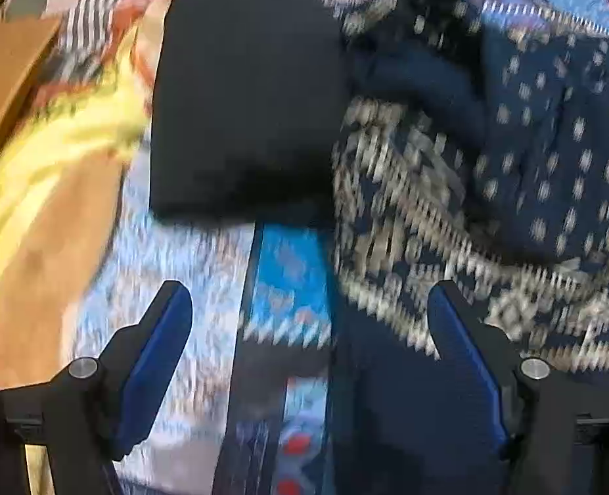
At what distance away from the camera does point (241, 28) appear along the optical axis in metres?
0.28

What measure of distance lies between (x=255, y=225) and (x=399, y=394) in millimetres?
158

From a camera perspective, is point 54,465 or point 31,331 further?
point 31,331

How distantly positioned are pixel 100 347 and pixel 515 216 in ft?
0.93

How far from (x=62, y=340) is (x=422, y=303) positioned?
0.24 m

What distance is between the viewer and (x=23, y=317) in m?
0.23

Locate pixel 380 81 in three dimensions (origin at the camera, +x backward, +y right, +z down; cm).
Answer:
(-22.4, 4.6, -9.9)

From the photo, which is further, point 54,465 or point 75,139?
point 75,139

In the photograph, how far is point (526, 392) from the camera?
7.1cm

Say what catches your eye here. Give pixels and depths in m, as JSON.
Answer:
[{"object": "patchwork bedspread", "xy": [204, 286], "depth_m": 0.278}, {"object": "black cushion", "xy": [244, 89], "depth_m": 0.253}, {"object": "yellow cloth", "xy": [60, 168], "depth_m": 0.261}, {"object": "navy patterned garment", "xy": [572, 168], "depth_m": 0.230}]

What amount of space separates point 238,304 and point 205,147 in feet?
0.35

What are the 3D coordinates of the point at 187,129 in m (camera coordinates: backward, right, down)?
(-0.255, -0.079, -0.078)

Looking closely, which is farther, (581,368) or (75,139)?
(75,139)

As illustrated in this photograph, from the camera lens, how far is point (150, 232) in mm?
282

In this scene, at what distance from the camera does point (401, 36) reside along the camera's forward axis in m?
0.25

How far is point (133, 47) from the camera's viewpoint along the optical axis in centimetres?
43.0

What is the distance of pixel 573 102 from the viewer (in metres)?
0.23

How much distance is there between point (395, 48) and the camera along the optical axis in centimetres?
23.9
